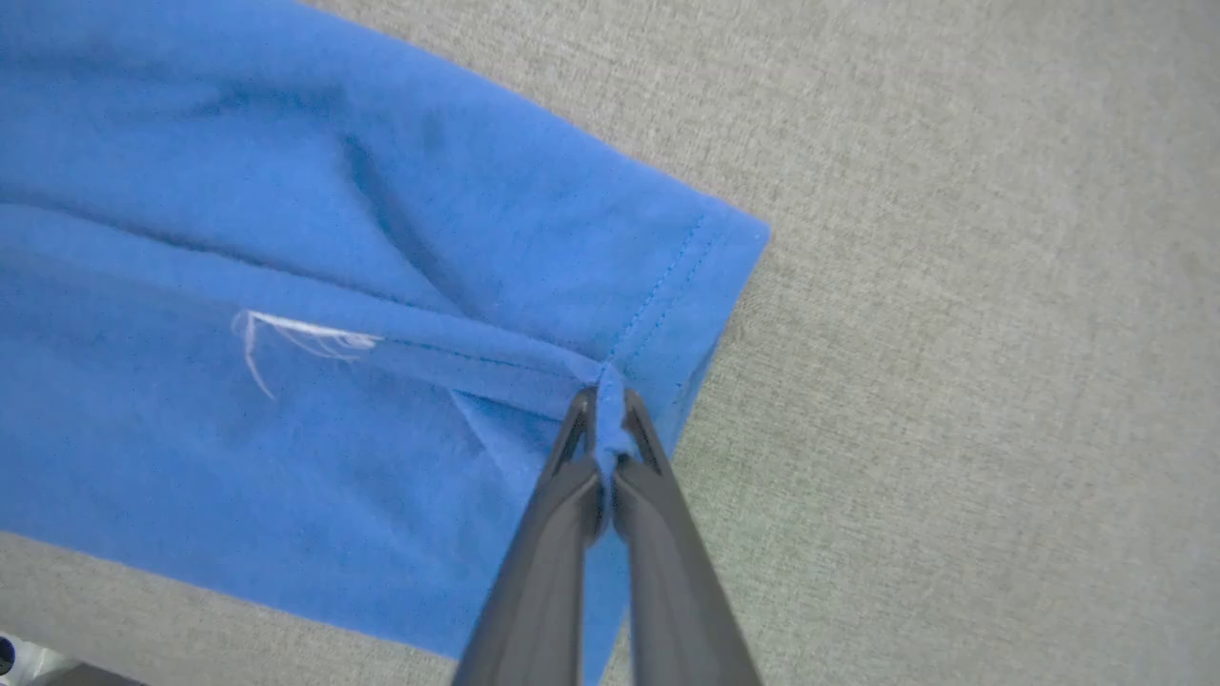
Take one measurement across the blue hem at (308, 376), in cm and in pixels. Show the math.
Physical size ≈ 14.2 cm
Endpoints: (243, 600), (406, 43)
Size in the image = √((406 - 243)² + (600 - 43)²) = 580 px
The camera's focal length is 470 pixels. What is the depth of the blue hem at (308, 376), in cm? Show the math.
Depth = focal length · physical size / size in the image = 470 · 14.2 / 580 = 11.5 cm
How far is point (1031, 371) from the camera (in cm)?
13.9
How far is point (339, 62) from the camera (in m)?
0.105
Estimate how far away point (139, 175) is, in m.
0.106
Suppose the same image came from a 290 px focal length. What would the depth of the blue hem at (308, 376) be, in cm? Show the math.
Depth = focal length · physical size / size in the image = 290 · 14.2 / 580 = 7.1 cm
